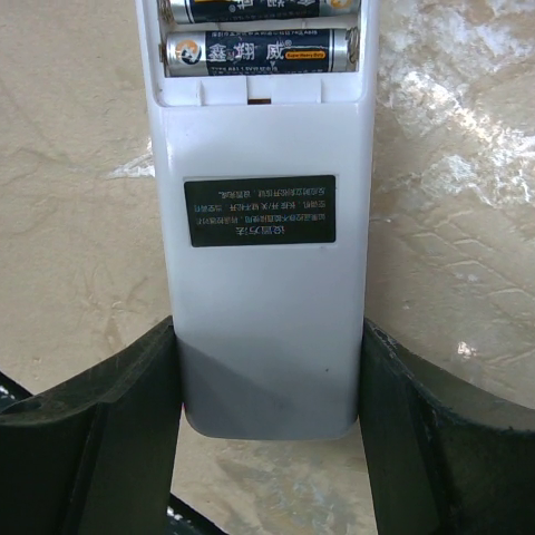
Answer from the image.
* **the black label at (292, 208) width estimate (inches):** 0.6
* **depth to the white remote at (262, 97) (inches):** 4.0
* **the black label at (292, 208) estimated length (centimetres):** 3.6
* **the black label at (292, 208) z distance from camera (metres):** 0.108
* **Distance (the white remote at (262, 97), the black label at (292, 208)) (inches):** 1.0
